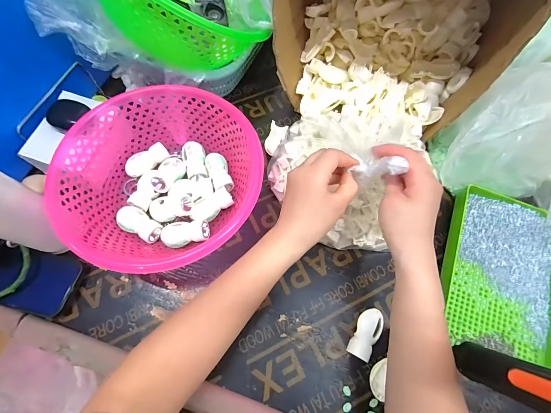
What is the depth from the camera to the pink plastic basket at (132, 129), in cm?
39.1
